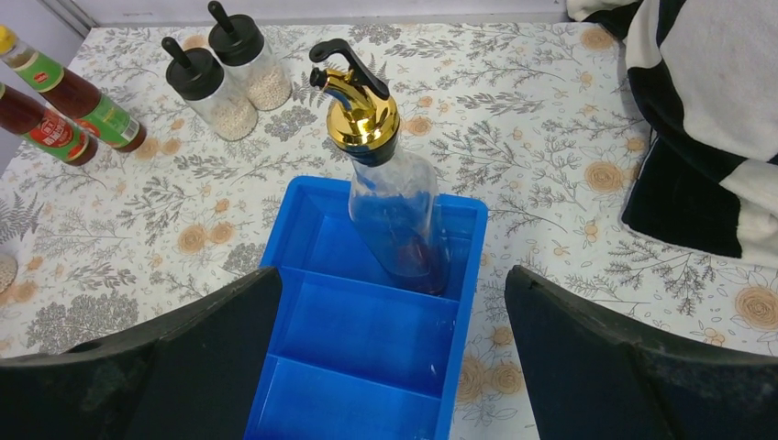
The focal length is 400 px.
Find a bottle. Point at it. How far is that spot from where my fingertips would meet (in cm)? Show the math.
Where the fingertips would meet: pixel (390, 273), depth ≈ 14.9 cm
Bottle: pixel (72, 93), depth ≈ 48.0 cm
Ahead = object depth − fingertip depth = 48.0 − 14.9 = 33.1 cm
Right of the fingertips ≈ -39.2 cm
Down from the fingertips ≈ -17.8 cm
Straight-line distance = √(ahead² + right² + down²) = √(33.1² + (-39.2)² + (-17.8)²) = 54.3 cm
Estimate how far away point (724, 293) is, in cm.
36.9
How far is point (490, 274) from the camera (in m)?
0.415
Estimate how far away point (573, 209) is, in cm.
42.6
